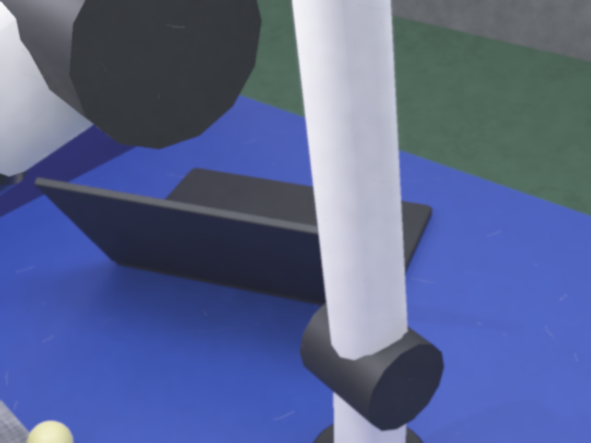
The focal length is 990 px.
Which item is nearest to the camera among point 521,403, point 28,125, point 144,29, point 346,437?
point 144,29

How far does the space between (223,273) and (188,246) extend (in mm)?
69

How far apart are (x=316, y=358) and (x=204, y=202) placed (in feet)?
1.61

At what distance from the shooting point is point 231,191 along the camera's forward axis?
1239 mm

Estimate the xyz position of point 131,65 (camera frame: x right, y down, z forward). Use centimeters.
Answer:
(-5.6, -5.3, 33.6)

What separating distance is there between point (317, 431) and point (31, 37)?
0.62m

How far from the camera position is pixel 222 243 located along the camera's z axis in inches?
37.72

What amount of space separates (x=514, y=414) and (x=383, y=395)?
235 mm

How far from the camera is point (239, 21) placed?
0.36 meters

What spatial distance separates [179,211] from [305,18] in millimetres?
363

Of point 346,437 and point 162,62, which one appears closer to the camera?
point 162,62

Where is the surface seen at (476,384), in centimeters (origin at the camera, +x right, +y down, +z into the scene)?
(17.4, 15.6, 94.6)

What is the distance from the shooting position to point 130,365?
983 mm

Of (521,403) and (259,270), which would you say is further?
(259,270)

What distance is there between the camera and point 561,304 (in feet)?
3.44

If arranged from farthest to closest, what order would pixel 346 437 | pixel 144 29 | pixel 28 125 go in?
1. pixel 346 437
2. pixel 28 125
3. pixel 144 29

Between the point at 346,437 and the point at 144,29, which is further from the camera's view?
the point at 346,437

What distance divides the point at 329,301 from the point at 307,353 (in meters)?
0.07

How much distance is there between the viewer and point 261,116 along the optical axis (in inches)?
56.69

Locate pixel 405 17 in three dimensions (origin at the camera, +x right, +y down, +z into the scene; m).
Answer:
(0.441, -0.818, 3.942)

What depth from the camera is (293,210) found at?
3.926ft

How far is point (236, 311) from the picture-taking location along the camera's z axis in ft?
3.45

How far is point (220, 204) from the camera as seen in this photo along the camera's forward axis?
121.4 cm
